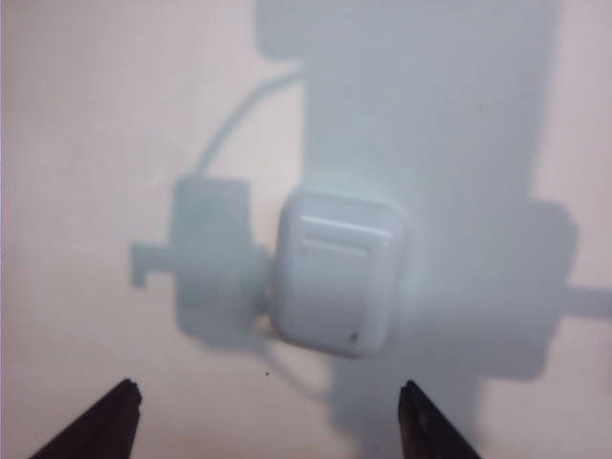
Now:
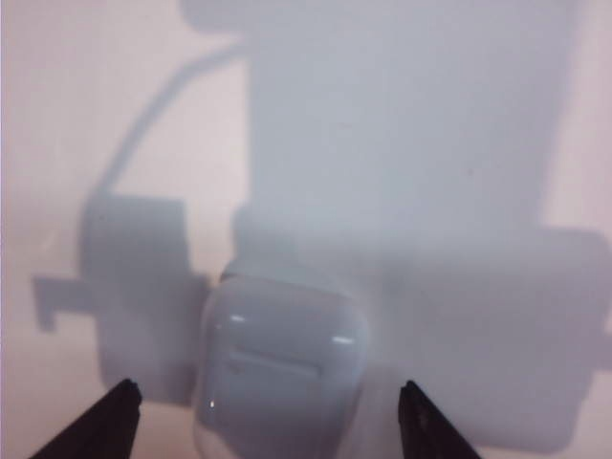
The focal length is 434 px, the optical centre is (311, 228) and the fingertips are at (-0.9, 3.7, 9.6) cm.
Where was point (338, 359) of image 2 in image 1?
[382, 244]
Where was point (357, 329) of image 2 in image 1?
[395, 228]
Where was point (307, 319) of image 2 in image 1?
[358, 217]
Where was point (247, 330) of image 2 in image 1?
[314, 223]
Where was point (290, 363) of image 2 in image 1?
[346, 247]
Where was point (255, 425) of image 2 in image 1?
[320, 297]
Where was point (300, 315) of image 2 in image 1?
[353, 213]
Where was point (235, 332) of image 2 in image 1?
[305, 224]
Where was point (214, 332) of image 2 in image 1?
[289, 227]
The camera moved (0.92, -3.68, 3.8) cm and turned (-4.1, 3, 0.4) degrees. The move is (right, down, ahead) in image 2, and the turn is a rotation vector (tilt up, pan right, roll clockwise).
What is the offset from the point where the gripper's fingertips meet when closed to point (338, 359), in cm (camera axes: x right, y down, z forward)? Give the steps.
Same point in image 1: (382, 244)
Lens distortion: small
With the camera's turn undone = (382, 244) rotated by (4.1, -3, -0.4) degrees = (359, 213)
Parallax in y = 213 − 359 = -146 px
Pixels from centre = 213 − 228 = -15 px
Depth = (focal length × move down − pixels from centre × move ahead) / parallax = (434 × (-3.68) − (-15) × 3.8) / (-146) = (-1597.12 − (-57)) / (-146) = -1540.12 / (-146) = 10.5 cm
Right of the camera = (x − centre x) × depth / focal length = (338 − 311) × 10.5 / 434 = 0.7 cm
Down from the camera = (y − centre y) × depth / focal length = (359 − 228) × 10.5 / 434 = 3.2 cm
Offset = (right, down, depth) − fingertips = (0.7, 3.2, 10.5) − (-0.9, 3.7, 9.6) = (1.6, -0.5, 0.9) cm
If I closed now, would that point be between the fingertips? maybe
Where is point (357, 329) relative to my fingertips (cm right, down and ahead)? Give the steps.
Same point in image 1: (395, 228)
Lens distortion: small
With the camera's turn undone = (395, 228) rotated by (4.1, -3, -0.4) degrees = (372, 197)
Parallax in y = 197 − 329 = -132 px
Pixels from centre = 197 − 228 = -31 px
Depth = (focal length × move down − pixels from centre × move ahead) / parallax = (434 × (-3.68) − (-31) × 3.8) / (-132) = (-1597.12 − (-117.8)) / (-132) = -1479.32 / (-132) = 11.2 cm
Right of the camera = (x − centre x) × depth / focal length = (357 − 311) × 11.2 / 434 = 1.2 cm
Down from the camera = (y − centre y) × depth / focal length = (329 − 228) × 11.2 / 434 = 2.6 cm
Offset = (right, down, depth) − fingertips = (1.2, 2.6, 11.2) − (-0.9, 3.7, 9.6) = (2.1, -1.1, 1.6) cm
If I closed now, would that point be between the fingertips? no
